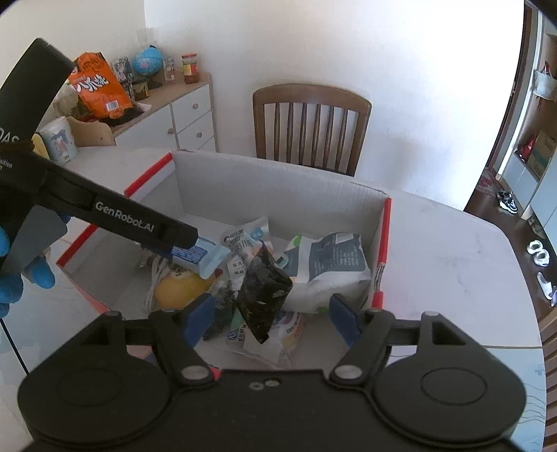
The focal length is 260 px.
### What's the spatial distance between the black packet seen at (263, 289) and the spot at pixel (240, 300)? Measure in metres. Leave out the unit.
0.032

### Which is nearer to the camera, would you say: the black packet seen at (263, 289) or the spot at pixel (367, 355)?
spot at pixel (367, 355)

### 0.2 m: is the spot at pixel (155, 185) farther than that from the camera?
Yes.

